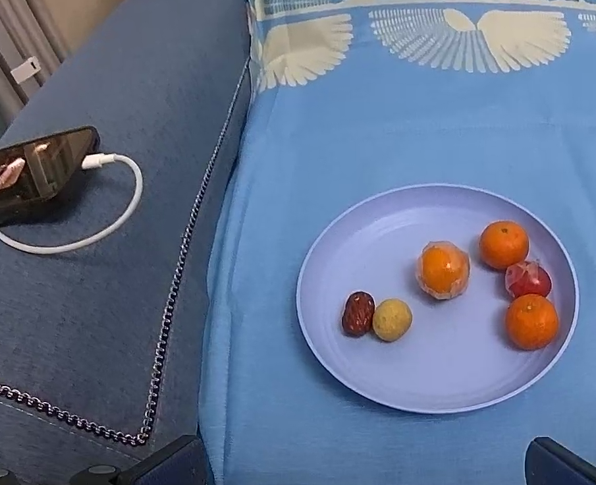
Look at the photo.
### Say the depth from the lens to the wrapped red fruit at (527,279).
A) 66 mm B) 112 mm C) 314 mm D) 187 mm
C

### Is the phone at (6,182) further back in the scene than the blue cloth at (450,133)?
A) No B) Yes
A

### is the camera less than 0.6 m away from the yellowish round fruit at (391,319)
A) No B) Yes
B

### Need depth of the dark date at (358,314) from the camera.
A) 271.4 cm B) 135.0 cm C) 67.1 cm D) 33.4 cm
D

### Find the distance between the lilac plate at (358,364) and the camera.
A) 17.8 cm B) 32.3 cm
B

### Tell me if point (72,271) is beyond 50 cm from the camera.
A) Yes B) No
B

